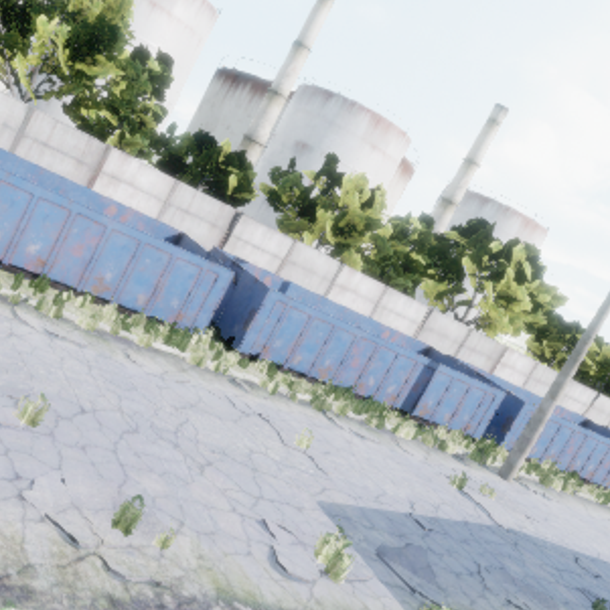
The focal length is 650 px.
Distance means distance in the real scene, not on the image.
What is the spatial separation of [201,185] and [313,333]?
1325 cm

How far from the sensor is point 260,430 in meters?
14.2

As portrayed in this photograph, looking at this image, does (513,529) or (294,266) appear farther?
(294,266)

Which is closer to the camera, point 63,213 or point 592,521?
point 63,213

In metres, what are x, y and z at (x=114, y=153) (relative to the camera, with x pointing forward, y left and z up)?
(22.07, 6.83, 5.44)

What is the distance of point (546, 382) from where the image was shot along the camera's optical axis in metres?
39.1

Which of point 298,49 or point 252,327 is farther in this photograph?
point 298,49

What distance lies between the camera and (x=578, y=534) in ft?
69.3

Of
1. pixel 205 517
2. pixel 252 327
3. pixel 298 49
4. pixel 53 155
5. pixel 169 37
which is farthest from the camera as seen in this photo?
pixel 298 49

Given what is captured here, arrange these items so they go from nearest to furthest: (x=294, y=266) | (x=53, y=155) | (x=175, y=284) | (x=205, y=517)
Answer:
1. (x=205, y=517)
2. (x=175, y=284)
3. (x=53, y=155)
4. (x=294, y=266)

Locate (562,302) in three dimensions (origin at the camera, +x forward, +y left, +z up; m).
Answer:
(41.33, -15.10, 0.30)

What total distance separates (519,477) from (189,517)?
1842cm

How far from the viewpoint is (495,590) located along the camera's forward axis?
12886 millimetres

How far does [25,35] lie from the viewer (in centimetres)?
2225

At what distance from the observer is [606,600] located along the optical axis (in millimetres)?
14814

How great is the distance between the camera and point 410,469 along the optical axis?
17849 millimetres

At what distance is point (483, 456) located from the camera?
23280 mm

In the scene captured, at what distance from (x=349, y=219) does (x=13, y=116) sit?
14.9 m

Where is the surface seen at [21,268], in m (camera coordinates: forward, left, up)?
(15.29, 7.07, 0.92)

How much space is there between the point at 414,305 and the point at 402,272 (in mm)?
4687

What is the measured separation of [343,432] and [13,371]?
9757mm

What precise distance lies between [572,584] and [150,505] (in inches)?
443

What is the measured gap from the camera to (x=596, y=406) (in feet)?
139
